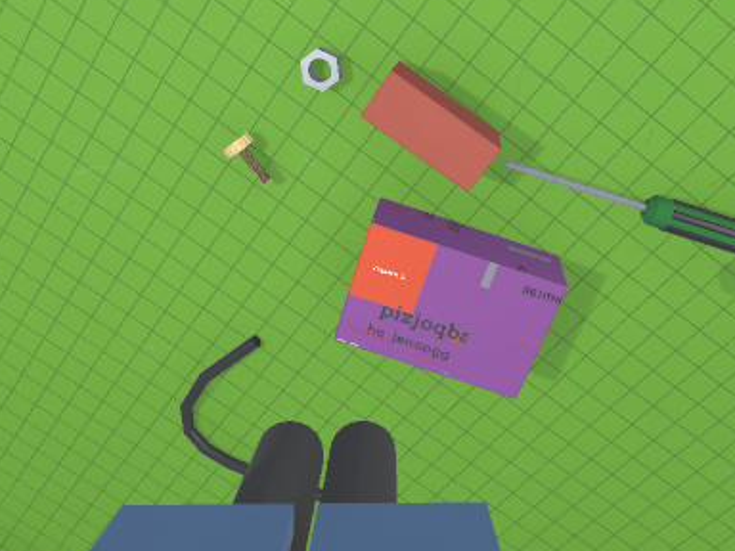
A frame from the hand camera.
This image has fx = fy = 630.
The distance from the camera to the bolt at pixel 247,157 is 28.9 cm.
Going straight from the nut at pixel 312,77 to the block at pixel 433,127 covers 6.2 cm.
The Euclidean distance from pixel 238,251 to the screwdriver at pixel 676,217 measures 20.7 cm.
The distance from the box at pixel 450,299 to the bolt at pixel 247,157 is 11.3 cm.
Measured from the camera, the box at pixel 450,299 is 27.7 cm away.
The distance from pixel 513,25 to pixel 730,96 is 9.6 cm.
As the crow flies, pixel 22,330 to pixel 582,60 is 32.6 cm.
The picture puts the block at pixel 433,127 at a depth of 24.7 cm.
